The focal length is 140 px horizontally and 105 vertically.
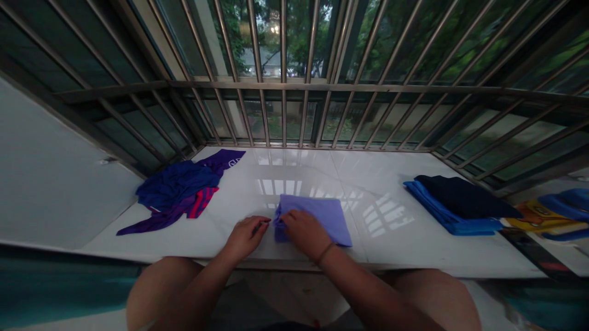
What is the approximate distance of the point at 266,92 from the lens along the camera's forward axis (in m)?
0.657

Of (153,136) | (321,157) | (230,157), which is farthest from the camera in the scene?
(321,157)

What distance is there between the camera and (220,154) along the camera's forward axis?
0.808m

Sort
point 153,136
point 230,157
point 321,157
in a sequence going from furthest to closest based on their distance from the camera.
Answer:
point 321,157, point 230,157, point 153,136

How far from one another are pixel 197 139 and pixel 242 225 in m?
0.727

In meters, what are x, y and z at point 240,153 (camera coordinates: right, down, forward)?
(-0.294, -0.056, 0.835)

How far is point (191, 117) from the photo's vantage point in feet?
2.582

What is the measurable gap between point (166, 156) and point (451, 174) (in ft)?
4.673

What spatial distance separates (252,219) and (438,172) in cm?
94.0

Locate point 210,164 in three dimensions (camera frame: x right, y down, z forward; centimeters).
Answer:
(-40.8, 2.2, 72.7)

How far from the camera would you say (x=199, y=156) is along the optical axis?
0.801 m

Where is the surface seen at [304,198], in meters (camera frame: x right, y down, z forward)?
(0.051, 0.179, 0.510)

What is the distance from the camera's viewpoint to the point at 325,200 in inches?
20.43

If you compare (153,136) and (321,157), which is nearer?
(153,136)

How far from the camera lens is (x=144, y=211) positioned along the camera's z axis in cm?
50.6

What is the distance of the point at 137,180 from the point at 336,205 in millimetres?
763

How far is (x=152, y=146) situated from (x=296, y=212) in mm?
667

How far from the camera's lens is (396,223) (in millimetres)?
1382

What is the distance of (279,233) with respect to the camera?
44.2cm

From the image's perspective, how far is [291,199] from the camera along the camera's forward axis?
49.8 centimetres

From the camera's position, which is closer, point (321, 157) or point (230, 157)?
point (230, 157)

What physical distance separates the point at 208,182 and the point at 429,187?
0.885 m
